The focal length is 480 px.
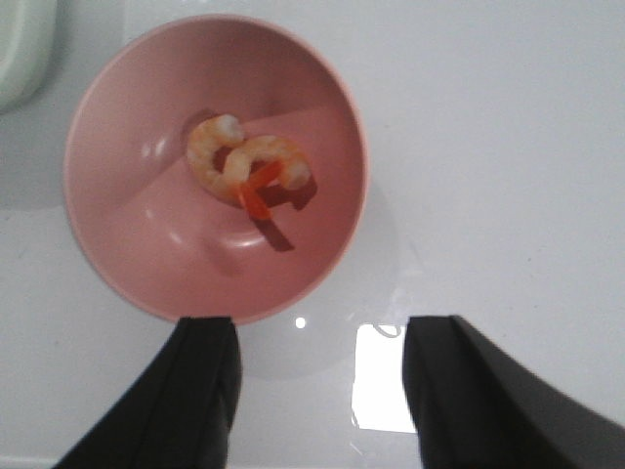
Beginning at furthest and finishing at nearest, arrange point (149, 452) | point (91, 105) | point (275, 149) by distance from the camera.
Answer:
point (275, 149) > point (91, 105) > point (149, 452)

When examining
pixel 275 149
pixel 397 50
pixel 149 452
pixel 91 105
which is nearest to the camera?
pixel 149 452

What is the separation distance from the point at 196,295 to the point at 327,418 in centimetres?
10.4

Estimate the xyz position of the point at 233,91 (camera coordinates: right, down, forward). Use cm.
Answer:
(-3.9, -6.7, 24.6)

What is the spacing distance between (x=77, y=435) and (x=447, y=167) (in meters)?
0.26

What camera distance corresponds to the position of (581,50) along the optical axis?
26.8 cm

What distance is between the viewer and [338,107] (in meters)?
0.22

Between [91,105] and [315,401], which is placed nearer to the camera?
[91,105]

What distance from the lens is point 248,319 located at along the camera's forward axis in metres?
0.21

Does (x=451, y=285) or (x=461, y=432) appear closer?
(x=461, y=432)

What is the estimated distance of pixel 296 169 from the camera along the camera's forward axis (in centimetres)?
24.5

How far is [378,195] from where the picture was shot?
26.9 centimetres

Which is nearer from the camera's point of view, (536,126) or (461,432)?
(461,432)

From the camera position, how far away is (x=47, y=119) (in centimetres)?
27.7

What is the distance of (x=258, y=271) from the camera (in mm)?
254

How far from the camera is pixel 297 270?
232 millimetres

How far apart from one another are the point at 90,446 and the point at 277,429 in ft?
0.70

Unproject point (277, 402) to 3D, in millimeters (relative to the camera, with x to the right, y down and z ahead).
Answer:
(-18, 100, 269)

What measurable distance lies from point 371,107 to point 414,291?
105 millimetres

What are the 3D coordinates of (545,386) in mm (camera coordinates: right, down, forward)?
(40, 27, 81)

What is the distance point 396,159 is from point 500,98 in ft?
0.22

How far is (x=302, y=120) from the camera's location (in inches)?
9.70
